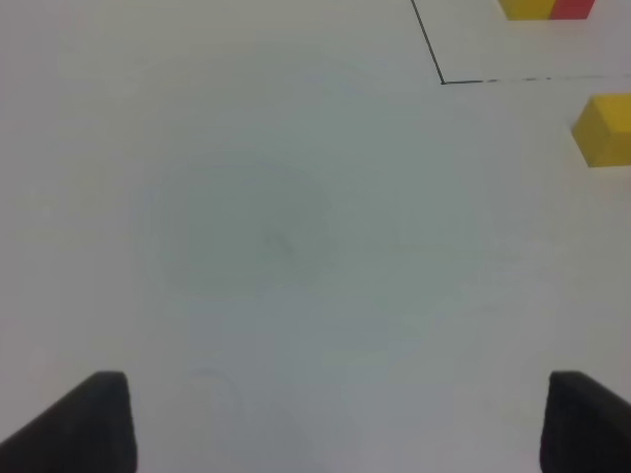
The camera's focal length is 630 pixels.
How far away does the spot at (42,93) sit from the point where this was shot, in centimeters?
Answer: 51.6 centimeters
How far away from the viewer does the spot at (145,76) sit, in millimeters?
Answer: 529 millimeters
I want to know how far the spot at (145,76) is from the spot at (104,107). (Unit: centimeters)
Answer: 4.5 centimeters
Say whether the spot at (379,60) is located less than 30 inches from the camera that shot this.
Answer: yes
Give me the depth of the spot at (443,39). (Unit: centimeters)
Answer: 56.6 centimeters
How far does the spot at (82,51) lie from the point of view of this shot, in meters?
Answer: 0.546 meters
